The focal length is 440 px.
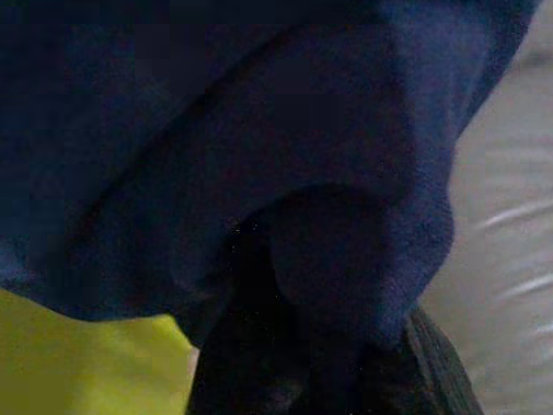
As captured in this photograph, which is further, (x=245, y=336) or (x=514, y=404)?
(x=514, y=404)

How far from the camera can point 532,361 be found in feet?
1.134

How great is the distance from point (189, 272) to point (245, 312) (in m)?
0.020

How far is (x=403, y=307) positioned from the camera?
5.9 centimetres

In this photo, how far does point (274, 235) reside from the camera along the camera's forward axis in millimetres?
62

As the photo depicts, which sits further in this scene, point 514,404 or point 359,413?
point 514,404

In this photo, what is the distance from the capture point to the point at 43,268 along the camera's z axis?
0.307ft

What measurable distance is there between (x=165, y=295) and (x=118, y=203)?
0.022 m

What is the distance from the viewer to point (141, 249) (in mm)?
86

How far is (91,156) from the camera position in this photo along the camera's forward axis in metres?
0.077

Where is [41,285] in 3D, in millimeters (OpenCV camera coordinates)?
(-51, 17, 96)

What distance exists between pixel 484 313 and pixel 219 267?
36.0 cm

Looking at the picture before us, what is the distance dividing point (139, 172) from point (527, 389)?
37.8 centimetres

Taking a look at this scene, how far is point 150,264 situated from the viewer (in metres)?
0.087

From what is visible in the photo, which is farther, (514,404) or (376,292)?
(514,404)

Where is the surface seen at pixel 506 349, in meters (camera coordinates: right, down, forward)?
(0.188, 0.116, 0.358)

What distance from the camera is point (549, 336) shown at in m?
0.346

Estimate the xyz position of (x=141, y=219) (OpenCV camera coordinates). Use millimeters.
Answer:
(-25, 2, 82)

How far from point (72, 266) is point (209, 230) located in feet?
0.138

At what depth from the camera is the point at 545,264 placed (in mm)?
366

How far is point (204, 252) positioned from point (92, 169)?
0.026 meters
